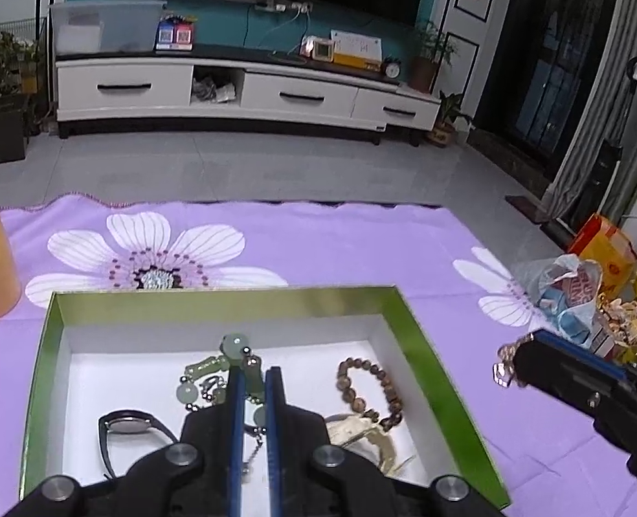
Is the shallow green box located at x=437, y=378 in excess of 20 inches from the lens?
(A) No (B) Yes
A
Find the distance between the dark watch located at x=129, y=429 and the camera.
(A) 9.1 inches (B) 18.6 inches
A
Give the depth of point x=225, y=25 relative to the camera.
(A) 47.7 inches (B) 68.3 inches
B
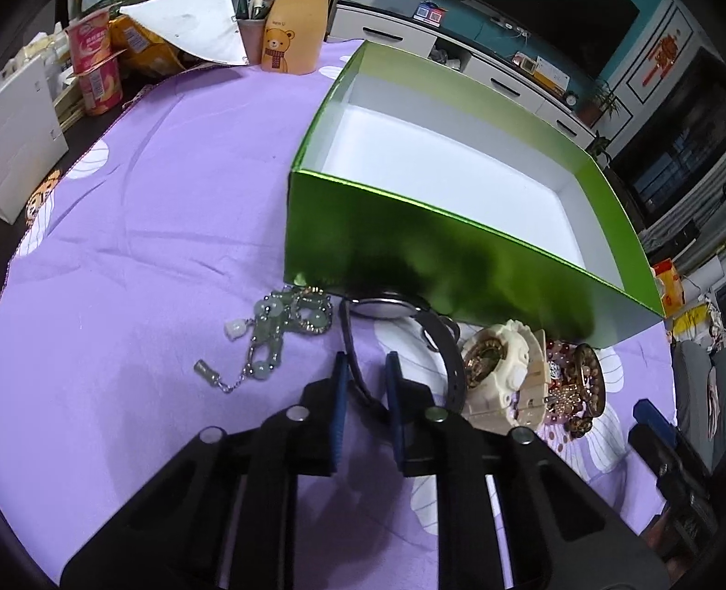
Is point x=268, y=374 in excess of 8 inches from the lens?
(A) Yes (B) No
B
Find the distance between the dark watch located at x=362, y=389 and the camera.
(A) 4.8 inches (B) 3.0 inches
A
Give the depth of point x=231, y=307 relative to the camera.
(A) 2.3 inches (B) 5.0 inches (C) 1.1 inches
B
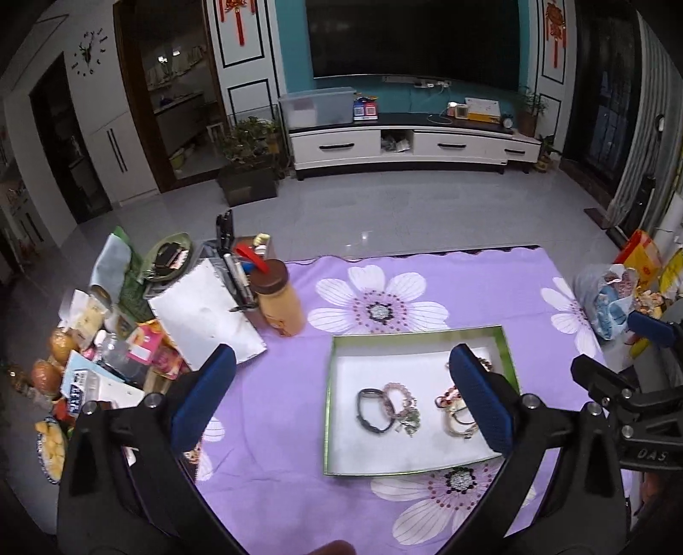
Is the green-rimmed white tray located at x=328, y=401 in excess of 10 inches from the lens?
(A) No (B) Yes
B
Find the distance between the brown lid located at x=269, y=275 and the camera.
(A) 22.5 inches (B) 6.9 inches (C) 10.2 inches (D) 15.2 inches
D
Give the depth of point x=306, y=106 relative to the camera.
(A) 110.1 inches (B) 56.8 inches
B
